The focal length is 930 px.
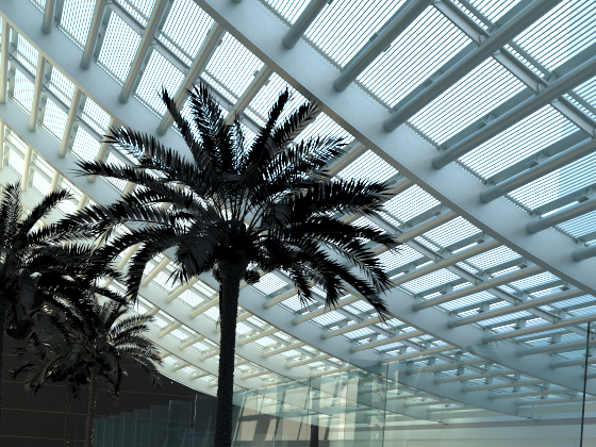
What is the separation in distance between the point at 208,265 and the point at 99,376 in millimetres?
27294

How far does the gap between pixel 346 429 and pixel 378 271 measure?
13.9ft

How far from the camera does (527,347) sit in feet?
27.2

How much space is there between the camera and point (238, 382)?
38.2 metres

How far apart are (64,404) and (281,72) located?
31.0 metres

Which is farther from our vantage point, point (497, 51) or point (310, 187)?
point (310, 187)

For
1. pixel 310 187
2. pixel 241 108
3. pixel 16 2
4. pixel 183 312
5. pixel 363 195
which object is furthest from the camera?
pixel 183 312

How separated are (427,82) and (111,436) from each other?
21.8 m

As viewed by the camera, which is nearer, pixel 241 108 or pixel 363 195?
pixel 363 195

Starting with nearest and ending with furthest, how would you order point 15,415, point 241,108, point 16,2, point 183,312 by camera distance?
point 241,108 < point 16,2 < point 183,312 < point 15,415

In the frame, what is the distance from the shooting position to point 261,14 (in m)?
14.7

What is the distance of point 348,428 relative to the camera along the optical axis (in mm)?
10797

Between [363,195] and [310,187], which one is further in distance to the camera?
[310,187]

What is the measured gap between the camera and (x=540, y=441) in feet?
25.6

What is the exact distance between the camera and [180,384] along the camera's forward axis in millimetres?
44008

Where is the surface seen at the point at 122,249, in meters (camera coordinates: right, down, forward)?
(-2.68, 0.40, 14.58)

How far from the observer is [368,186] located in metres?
14.3

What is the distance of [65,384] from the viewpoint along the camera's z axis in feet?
139

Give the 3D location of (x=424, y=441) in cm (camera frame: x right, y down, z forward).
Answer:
(138, 231, 987)

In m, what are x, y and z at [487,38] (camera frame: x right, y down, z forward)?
(2.29, -2.14, 12.16)

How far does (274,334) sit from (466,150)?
16338 millimetres

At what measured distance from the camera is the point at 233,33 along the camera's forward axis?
48.2 ft

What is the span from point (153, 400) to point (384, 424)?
3394 cm
